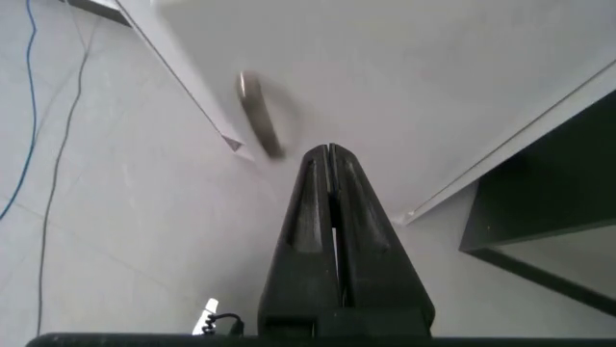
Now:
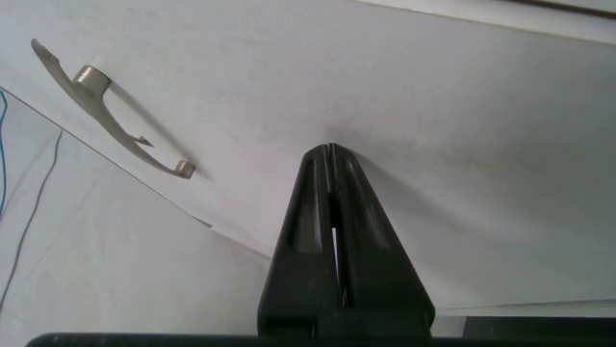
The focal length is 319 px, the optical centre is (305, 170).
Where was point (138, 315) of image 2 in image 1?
[170, 229]
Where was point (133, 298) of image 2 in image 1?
[165, 214]
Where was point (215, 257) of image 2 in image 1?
[240, 180]
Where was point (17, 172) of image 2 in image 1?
[45, 101]
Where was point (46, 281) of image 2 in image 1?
[83, 200]
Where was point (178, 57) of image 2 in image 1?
out of view
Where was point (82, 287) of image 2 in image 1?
[117, 205]
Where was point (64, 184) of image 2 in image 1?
[91, 113]
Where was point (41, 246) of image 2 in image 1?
[75, 169]
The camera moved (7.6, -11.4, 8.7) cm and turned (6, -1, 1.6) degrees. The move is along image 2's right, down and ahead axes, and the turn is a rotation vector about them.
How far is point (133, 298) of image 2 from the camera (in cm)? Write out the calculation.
In image 1: (165, 214)
Lens distortion: small
With the camera's turn undone = (165, 214) rotated by (-6, 1, -1.6) degrees = (171, 252)
Parallax in y = 252 - 298 = -46 px
Pixels from centre = 252 - 170 = 82 px
Depth = (focal length × move down - pixels from centre × move ahead) / parallax = (319 × (-11.4) - 82 × 8.7) / (-46) = (-3636.6 - 713.4) / (-46) = -4350 / (-46) = 94.6 cm
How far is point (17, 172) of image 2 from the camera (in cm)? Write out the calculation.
In image 1: (45, 101)
Lens distortion: small
With the camera's turn undone = (45, 101) rotated by (-6, 1, -1.6) degrees = (57, 143)
Parallax in x = 57 - 17 = 40 px
Pixels from centre = 57 - 305 = -248 px
Depth = (focal length × move right - pixels from centre × move ahead) / parallax = (319 × 7.6 - (-248) × 8.7) / 40 = (2424.4 - (-2157.6)) / 40 = 4582 / 40 = 114.5 cm
